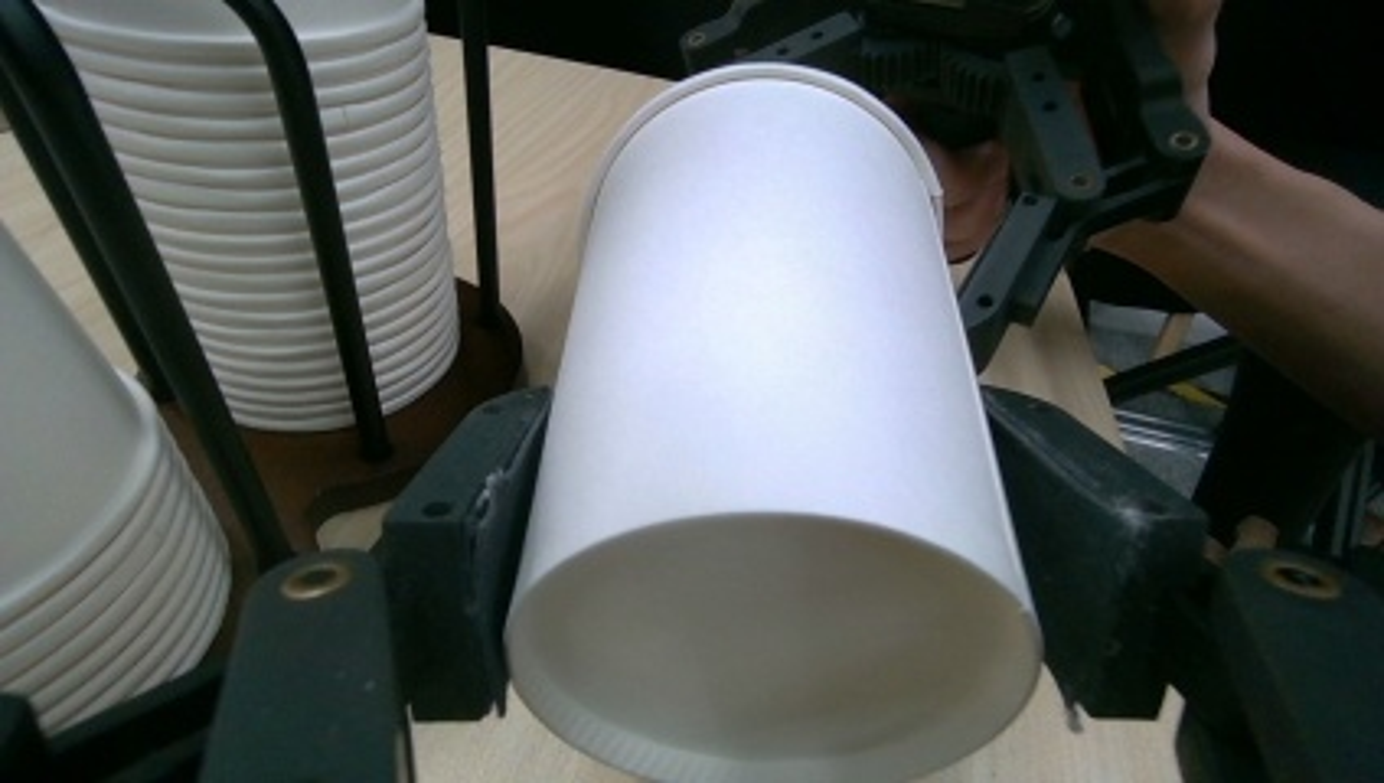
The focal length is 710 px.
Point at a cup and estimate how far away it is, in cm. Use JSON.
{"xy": [768, 373], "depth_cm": 6.7}
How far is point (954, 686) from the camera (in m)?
0.072
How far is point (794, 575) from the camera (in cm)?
6.3
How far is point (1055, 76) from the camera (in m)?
0.161
